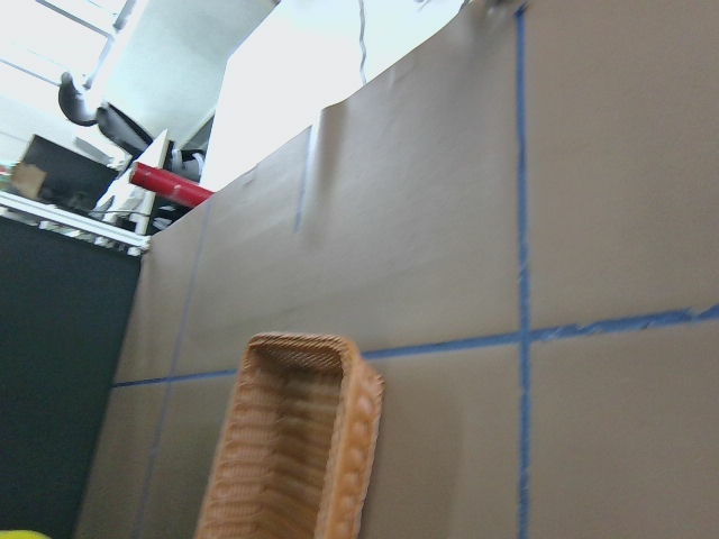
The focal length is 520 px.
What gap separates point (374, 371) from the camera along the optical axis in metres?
0.552

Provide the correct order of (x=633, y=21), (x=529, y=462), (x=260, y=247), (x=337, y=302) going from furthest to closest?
(x=260, y=247), (x=337, y=302), (x=633, y=21), (x=529, y=462)

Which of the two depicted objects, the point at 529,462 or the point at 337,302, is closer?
the point at 529,462

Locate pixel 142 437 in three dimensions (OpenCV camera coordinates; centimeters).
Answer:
(-44.7, 34.7, 106.2)

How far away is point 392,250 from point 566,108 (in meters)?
0.236

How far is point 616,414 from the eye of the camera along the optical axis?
359 millimetres

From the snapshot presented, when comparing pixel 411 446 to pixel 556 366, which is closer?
pixel 556 366

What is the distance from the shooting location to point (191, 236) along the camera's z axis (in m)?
1.185

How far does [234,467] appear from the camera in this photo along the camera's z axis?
0.646 meters

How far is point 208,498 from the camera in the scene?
0.633m

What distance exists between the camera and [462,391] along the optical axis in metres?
0.467

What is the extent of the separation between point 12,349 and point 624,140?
1.336m

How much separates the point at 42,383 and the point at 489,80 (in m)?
1.226

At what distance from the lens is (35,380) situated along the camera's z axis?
123.1 cm

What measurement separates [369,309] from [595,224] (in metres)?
0.275

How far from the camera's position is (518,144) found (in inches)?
19.64

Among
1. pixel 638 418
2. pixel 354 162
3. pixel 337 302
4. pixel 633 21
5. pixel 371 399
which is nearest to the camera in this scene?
pixel 638 418

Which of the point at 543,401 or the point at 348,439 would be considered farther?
the point at 348,439

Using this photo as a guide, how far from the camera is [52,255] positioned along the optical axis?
51.38 inches

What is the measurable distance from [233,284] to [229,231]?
134mm

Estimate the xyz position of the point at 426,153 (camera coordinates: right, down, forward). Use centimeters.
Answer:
(7.6, -13.3, 60.5)

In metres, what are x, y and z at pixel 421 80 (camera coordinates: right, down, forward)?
(0.076, -0.236, 0.652)

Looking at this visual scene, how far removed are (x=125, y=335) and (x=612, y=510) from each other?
4.253ft
